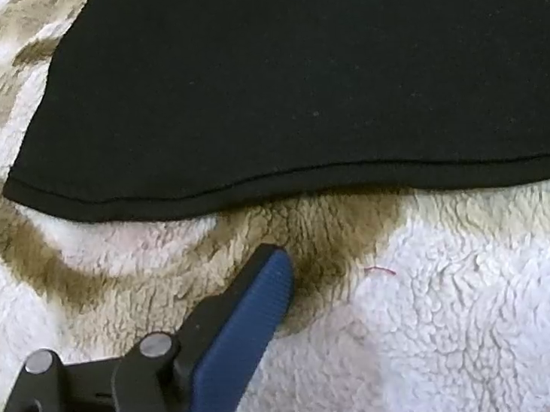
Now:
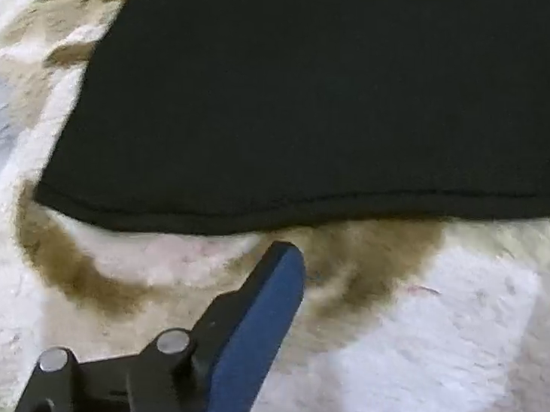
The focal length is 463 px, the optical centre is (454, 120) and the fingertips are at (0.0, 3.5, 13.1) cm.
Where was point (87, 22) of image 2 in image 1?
[56, 18]
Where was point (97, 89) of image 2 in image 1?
[63, 83]
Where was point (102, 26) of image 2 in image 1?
[70, 20]
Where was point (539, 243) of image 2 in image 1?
[509, 215]
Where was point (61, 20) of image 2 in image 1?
[32, 19]
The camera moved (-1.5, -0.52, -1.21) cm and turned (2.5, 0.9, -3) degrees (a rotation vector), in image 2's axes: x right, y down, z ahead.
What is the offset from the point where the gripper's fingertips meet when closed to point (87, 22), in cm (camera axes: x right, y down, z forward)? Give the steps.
Same point in image 1: (56, 18)
Lens distortion: too large to triangulate
Depth ≈ 17.7 cm
Right of the camera ≈ -18.7 cm
Down from the camera ≈ -5.0 cm
Offset = (right, down, depth) − fingertips = (-18.7, -5.0, 17.7) − (0.0, 3.5, 13.1) = (-18.7, -8.5, 4.6) cm
Between the fingers? no
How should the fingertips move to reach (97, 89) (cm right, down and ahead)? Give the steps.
Same point in image 1: (63, 83)
Lens distortion: too large to triangulate
Depth ≈ 15.6 cm
Right of the camera ≈ -15.4 cm
Down from the camera ≈ -1.3 cm
Offset = (right, down, depth) − fingertips = (-15.4, -1.3, 15.6) − (0.0, 3.5, 13.1) = (-15.4, -4.8, 2.5) cm
Between the fingers? no
